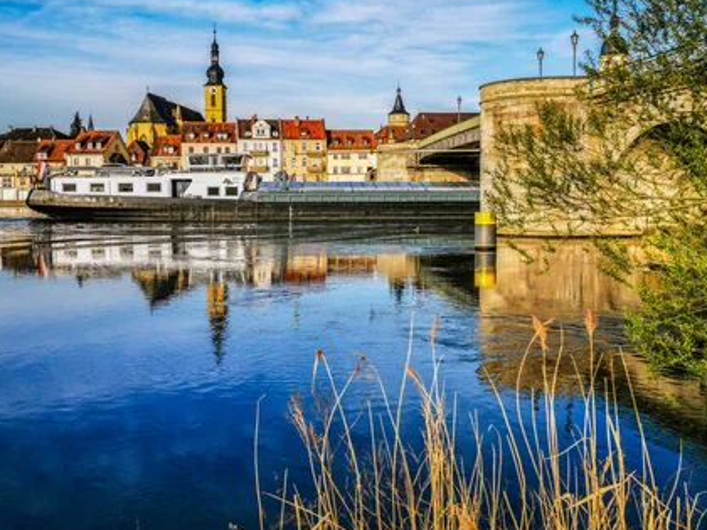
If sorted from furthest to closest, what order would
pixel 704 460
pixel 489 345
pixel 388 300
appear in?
pixel 388 300
pixel 489 345
pixel 704 460

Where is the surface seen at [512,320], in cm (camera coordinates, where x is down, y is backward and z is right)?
(104, -1365, 300)

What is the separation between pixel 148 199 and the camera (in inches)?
2031

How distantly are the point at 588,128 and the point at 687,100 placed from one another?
126cm

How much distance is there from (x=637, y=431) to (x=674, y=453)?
1.95 ft

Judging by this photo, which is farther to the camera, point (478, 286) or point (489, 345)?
point (478, 286)

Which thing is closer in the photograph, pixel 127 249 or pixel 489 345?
pixel 489 345

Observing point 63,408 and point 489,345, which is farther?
point 489,345

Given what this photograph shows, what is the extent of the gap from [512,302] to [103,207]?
137 ft

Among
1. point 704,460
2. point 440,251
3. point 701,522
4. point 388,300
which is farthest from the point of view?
point 440,251

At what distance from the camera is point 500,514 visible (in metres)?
5.75

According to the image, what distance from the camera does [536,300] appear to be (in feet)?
53.0

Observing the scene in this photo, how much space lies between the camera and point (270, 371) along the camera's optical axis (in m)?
9.98

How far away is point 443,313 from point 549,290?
440cm

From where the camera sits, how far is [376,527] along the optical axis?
5.54m

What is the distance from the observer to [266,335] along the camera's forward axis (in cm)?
1233

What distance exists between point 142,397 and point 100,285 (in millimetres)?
11090

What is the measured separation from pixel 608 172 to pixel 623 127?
71cm

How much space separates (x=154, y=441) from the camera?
741cm

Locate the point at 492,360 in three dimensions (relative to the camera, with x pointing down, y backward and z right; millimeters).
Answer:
(1365, -10406, 1988)

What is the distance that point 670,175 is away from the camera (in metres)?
6.96

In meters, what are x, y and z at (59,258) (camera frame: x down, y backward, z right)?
(-0.26, -26.43, -10.70)

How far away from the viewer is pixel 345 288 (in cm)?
1816
